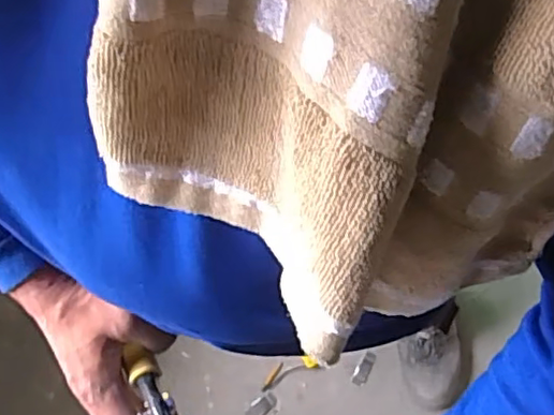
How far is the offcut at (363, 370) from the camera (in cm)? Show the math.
Edges: (371, 352), (356, 385)
Real span ≈ 7.6 cm
Span in the image = √((371 - 356)² + (385 - 352)²) = 36 px
Focal length ≈ 650 px
Depth = focal length × real span / span in the image = 650 × 7.6 / 36 = 137.2 cm
